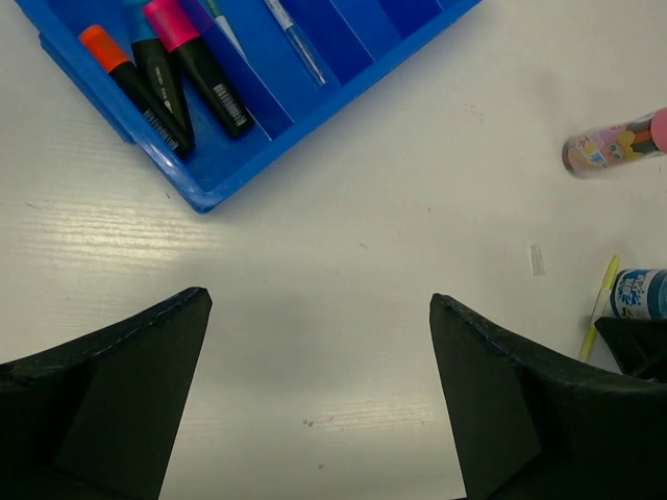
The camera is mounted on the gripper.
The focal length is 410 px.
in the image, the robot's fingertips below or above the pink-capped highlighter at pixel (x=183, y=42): below
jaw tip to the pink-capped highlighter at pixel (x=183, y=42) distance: 24.1 cm
